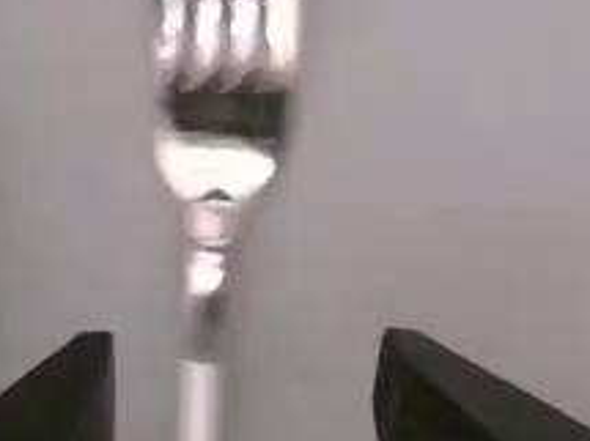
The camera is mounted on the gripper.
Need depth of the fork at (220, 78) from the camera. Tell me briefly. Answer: Somewhere near 6.6 in.
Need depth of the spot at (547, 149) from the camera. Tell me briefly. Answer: Somewhere near 6.6 in.
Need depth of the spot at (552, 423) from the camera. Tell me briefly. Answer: Somewhere near 3.3 in.
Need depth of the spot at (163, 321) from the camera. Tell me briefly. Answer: Somewhere near 7.0 in.
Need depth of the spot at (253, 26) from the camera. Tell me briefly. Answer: Somewhere near 6.6 in.
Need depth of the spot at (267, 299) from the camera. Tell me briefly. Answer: Somewhere near 6.9 in.
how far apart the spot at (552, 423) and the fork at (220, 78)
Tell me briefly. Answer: About 4.1 in apart.
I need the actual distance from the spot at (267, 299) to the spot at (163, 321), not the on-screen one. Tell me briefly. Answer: Best guess: 0.8 in.
